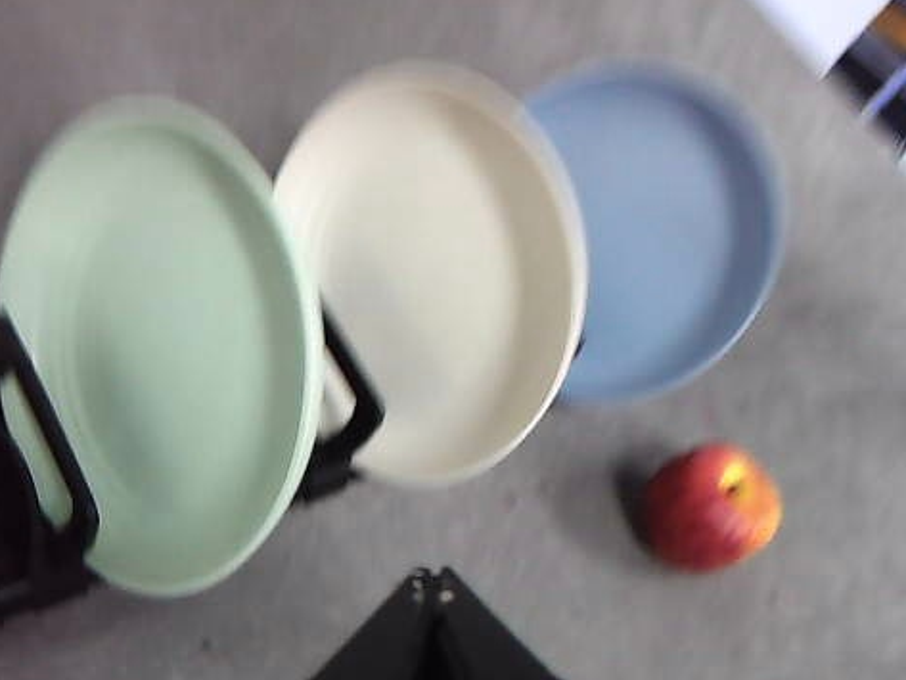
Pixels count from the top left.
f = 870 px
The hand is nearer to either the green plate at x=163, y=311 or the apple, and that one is the green plate.
